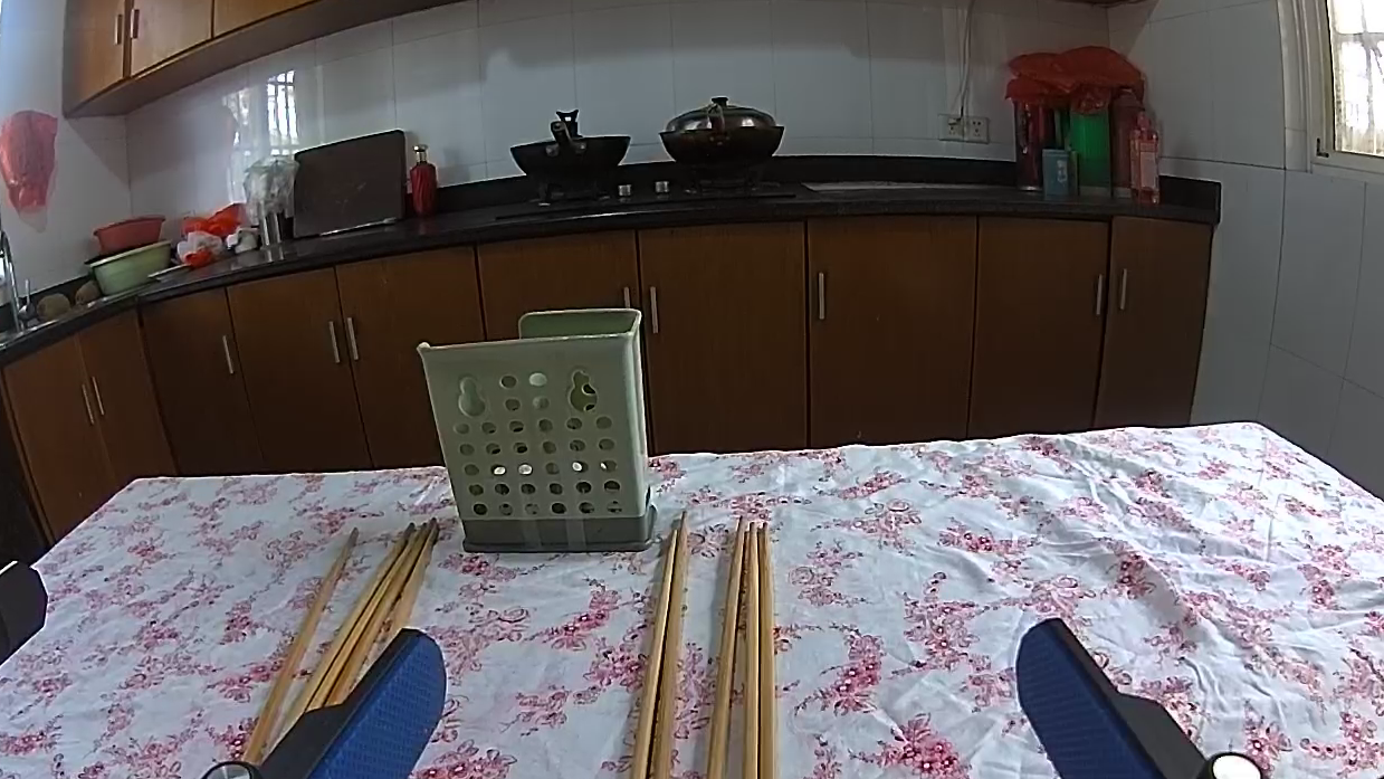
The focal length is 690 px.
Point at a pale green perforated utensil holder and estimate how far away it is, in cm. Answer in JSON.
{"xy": [545, 431], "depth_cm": 40.2}
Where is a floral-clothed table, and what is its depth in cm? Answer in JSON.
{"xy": [1067, 599], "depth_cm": 35.5}
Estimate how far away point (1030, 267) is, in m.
1.540
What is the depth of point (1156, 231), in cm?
151.2
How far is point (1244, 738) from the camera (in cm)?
23.4
